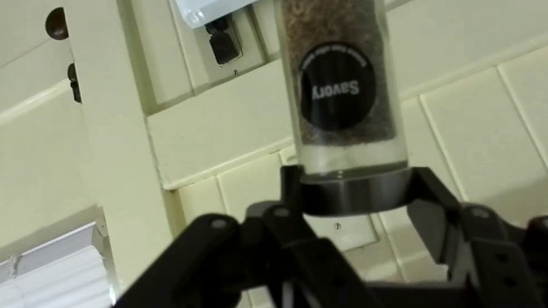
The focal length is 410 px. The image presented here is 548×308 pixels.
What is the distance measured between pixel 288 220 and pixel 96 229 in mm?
606

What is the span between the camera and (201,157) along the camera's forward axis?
0.497m

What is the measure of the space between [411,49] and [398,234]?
199mm

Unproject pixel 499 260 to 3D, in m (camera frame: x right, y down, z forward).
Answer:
(0.052, 0.025, 0.095)

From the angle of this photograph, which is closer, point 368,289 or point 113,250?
point 368,289

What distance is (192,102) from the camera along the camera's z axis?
0.514m

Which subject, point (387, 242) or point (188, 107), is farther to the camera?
point (188, 107)

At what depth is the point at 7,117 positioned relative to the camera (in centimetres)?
79.5

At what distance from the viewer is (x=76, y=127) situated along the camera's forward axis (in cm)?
73.6

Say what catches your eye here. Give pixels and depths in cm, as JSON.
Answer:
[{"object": "bottle", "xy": [335, 20], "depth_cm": 14.4}]

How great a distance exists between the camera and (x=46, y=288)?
65.4 cm

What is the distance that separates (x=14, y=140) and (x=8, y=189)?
92mm

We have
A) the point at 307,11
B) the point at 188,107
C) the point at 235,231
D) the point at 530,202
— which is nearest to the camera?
the point at 235,231

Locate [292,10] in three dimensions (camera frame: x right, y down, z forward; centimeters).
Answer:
(0.7, -5.3, 15.0)

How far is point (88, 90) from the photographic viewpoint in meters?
0.570

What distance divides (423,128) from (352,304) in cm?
39.6

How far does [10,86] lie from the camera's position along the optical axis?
796 millimetres

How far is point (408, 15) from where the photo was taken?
44.8 cm
